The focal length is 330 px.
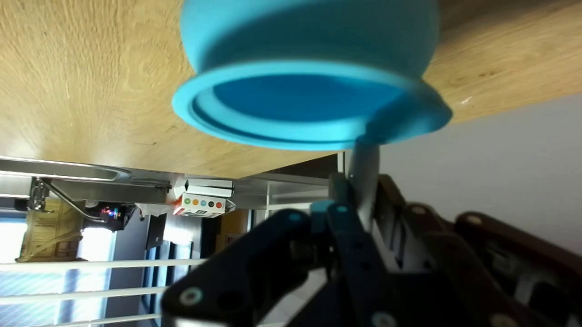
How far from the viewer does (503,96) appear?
11.51 inches

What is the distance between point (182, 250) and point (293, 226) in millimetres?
3225

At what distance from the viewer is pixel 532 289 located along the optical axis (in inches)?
3.96

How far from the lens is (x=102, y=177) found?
3.427 ft

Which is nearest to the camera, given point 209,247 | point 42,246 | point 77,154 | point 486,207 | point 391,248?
point 391,248

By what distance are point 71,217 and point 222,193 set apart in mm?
550

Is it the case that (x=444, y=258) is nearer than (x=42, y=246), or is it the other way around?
(x=444, y=258)

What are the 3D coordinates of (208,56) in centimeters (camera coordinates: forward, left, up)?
(10.8, 2.8, 3.5)

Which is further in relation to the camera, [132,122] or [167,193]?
[167,193]

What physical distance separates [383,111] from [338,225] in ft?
0.194

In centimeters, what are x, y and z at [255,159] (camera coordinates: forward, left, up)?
(60.4, 7.0, 0.7)

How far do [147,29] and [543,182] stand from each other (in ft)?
2.284

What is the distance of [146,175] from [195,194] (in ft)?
0.566

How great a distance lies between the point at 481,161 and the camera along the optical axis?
27.64 inches

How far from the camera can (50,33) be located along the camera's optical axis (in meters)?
0.208

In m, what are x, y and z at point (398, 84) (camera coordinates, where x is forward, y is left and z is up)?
(0.093, -0.029, 0.022)

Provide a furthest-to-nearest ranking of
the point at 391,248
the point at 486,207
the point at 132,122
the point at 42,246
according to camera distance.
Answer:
the point at 42,246 > the point at 486,207 > the point at 132,122 > the point at 391,248

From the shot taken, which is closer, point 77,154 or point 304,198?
point 77,154

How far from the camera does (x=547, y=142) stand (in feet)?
2.016

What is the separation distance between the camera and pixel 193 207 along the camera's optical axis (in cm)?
117.3

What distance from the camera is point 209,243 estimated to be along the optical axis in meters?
2.486

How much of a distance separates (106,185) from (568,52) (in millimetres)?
1302

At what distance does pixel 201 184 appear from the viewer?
45.76 inches
